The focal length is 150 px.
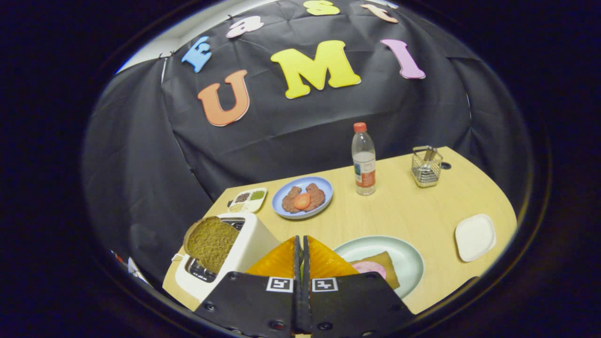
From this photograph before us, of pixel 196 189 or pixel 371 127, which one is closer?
pixel 371 127

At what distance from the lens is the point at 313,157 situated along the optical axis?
2.458ft

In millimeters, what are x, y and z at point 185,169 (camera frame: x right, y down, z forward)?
(-727, -13, 708)

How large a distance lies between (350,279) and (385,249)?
0.802 ft

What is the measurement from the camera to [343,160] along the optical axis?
0.742m

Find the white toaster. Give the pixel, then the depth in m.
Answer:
(244,256), 0.156 m

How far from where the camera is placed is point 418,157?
350 millimetres

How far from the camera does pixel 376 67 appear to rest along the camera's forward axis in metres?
0.482

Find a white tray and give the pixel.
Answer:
[474, 236]

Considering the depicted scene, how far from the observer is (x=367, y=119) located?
2.057 feet

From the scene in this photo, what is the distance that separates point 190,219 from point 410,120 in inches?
54.59

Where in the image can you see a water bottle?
[364,159]

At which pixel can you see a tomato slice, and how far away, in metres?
(302,201), 0.464 metres

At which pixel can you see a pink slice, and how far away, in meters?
(371, 269), 0.190 meters

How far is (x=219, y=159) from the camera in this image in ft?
2.510

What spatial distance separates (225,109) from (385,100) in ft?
2.642

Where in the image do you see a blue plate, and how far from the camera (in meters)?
[282,195], 0.546 meters

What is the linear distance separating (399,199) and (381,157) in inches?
15.77

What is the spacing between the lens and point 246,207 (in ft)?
1.716

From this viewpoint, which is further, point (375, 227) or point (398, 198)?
point (398, 198)

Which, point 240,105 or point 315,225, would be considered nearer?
point 315,225

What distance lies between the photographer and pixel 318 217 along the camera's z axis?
40.9 centimetres

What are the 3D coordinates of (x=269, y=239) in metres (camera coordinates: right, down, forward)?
(-0.062, 0.136, 0.236)
